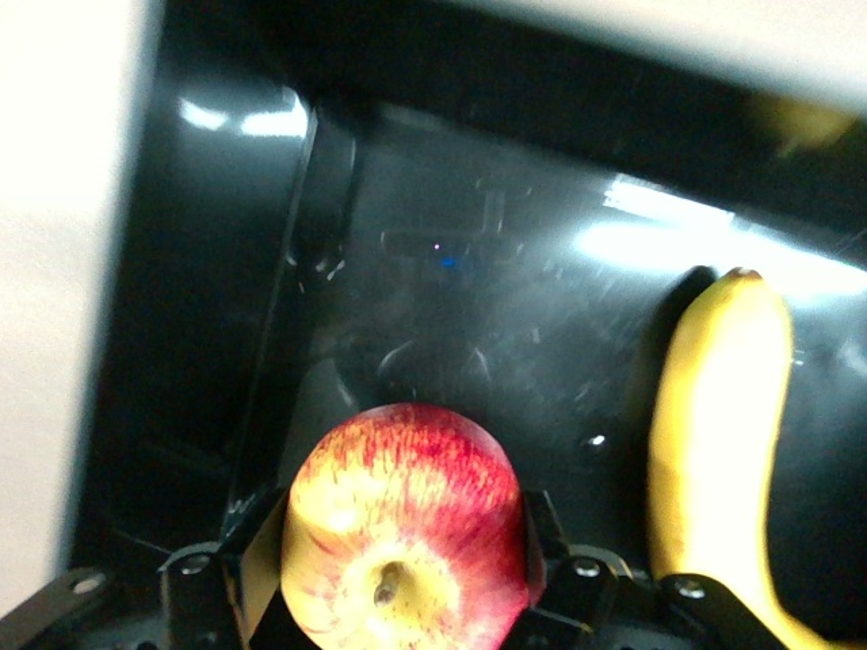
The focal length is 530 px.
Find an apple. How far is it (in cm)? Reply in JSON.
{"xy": [404, 545], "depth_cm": 13.0}
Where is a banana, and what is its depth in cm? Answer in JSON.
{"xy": [714, 429], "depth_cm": 18.3}
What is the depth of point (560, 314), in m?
0.22
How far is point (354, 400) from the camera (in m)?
0.23
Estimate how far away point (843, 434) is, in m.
0.22
